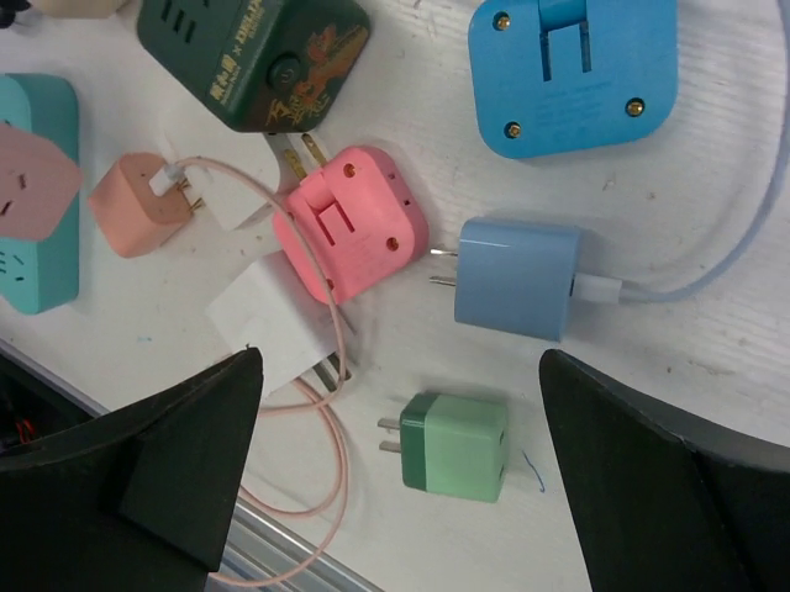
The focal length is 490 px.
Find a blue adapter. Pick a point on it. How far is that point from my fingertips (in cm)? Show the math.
Where the fingertips would meet: pixel (400, 362), depth: about 14.9 cm
Blue adapter: pixel (574, 74), depth: about 15.8 cm
Ahead = object depth - fingertip depth = 15.8 - 14.9 = 0.9 cm
Right of the fingertips: about 5.7 cm
Down from the fingertips: about -9.3 cm
Distance = sqrt(ahead^2 + right^2 + down^2) = sqrt(0.9^2 + 5.7^2 + (-9.3)^2) = 10.9 cm
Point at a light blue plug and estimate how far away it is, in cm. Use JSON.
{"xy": [40, 271], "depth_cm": 30.3}
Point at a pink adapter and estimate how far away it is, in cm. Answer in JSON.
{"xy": [354, 210], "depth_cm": 20.6}
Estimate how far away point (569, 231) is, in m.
0.175
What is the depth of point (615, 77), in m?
0.154
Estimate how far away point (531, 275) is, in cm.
17.4
